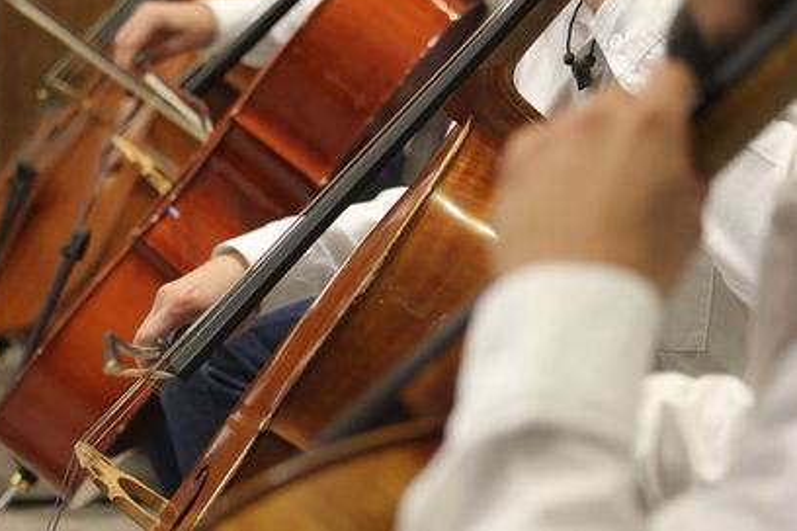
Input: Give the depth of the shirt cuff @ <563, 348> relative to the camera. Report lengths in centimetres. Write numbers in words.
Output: one hundred sixteen centimetres
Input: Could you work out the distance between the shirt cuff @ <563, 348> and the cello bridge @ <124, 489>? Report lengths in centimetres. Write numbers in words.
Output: sixty-five centimetres
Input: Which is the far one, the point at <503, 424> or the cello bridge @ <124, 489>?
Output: the cello bridge @ <124, 489>
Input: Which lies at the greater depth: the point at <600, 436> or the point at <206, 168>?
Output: the point at <206, 168>
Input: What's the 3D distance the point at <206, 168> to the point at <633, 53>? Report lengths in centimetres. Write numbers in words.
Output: fifty-six centimetres
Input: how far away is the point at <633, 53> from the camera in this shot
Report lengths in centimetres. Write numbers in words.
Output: one hundred seventy-seven centimetres
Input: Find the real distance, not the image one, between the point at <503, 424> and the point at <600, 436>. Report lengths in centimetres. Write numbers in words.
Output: five centimetres
